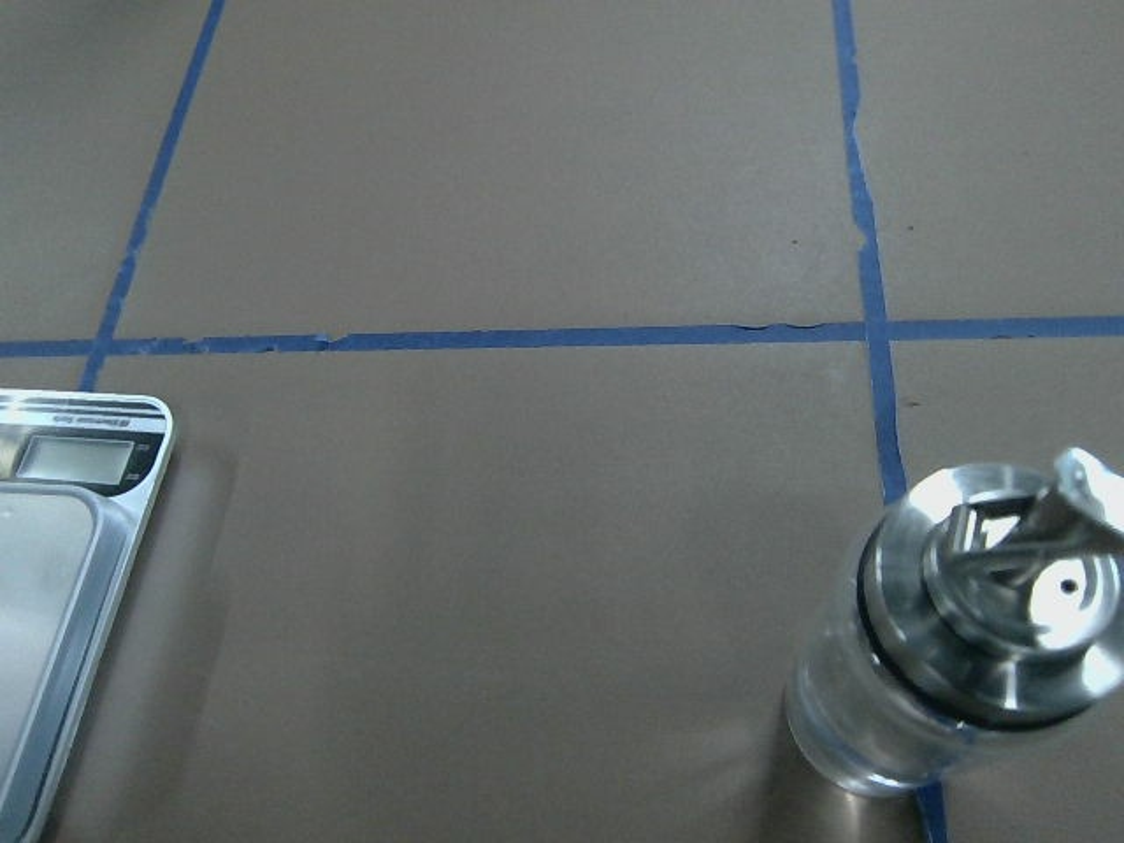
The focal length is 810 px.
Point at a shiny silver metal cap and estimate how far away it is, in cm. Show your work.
Location: (989, 575)
Edge pixels: (991, 464), (991, 726)
Size in the image = 726 - 464 = 262 px
Actual size: about 5.7 cm
Distance from the camera = focal length * actual size / size in the image = 810 * 5.7 / 262 = 17.6 cm
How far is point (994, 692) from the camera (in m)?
0.169
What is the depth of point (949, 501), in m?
0.180
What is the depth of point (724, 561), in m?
0.335
